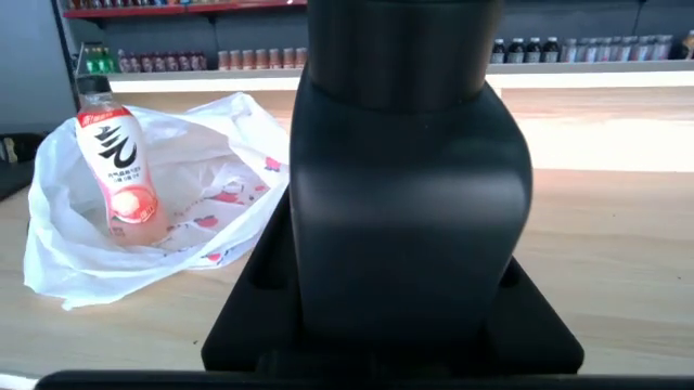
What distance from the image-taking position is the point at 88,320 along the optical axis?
353 millimetres

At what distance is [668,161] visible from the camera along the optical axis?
0.571 metres

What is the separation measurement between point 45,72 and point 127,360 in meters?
0.567

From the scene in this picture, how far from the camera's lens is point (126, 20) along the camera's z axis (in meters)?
1.937

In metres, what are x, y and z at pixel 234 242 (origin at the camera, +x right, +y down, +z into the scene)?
(-0.130, 0.055, 0.420)

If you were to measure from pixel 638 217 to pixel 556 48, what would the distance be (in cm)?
142.9

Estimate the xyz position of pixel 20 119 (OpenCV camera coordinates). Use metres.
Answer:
(-0.572, -0.135, 0.624)

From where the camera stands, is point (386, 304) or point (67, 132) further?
point (67, 132)

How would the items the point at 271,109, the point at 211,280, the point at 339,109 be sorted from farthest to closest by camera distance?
the point at 271,109 > the point at 211,280 > the point at 339,109

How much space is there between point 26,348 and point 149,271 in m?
0.115

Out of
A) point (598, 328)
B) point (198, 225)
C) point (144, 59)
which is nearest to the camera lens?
point (598, 328)

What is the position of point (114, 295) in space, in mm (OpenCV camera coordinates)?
(-233, 100, 357)

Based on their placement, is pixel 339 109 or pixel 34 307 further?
pixel 34 307

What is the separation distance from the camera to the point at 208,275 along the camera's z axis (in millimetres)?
406

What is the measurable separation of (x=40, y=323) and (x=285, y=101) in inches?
18.28

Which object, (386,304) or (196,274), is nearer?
(386,304)

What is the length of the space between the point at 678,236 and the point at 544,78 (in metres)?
0.253

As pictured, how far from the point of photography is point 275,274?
0.084m

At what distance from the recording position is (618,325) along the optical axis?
323 millimetres

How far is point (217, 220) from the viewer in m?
0.508

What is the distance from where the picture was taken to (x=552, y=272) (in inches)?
15.19

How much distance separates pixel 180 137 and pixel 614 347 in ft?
1.901

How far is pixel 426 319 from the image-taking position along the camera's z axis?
0.069 m
